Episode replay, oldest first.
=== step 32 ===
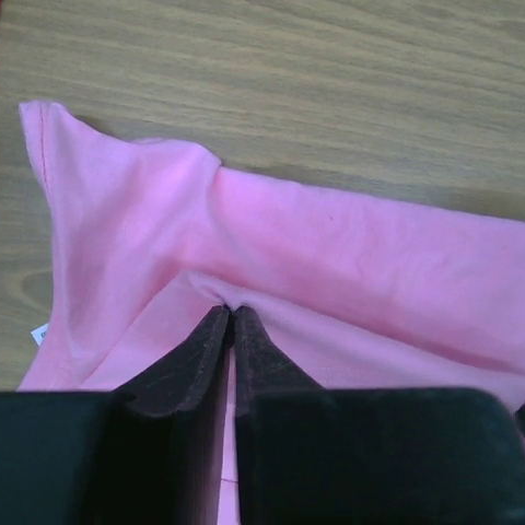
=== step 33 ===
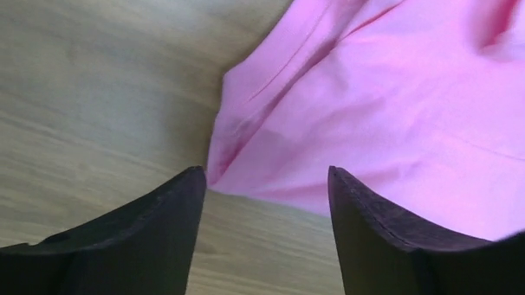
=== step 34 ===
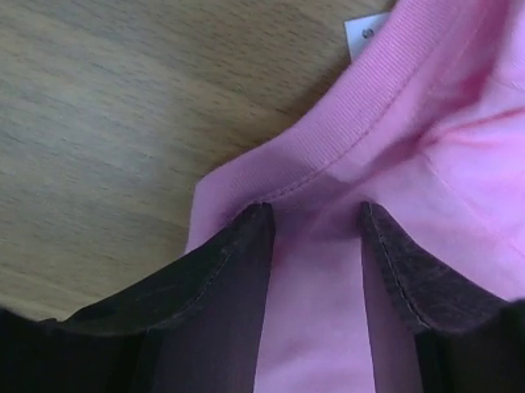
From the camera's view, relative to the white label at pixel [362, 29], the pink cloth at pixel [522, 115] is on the right.
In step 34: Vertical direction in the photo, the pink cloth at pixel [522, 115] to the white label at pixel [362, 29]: up.
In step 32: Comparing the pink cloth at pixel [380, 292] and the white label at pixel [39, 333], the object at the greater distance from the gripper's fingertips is the white label.
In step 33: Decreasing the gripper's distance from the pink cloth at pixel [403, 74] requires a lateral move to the right.
